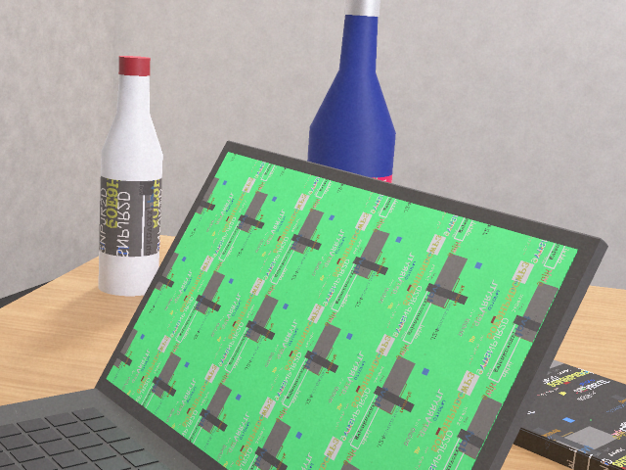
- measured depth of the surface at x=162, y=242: 1195mm.
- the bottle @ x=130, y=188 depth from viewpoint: 944mm.
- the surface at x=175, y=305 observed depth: 681mm.
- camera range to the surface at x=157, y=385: 655mm.
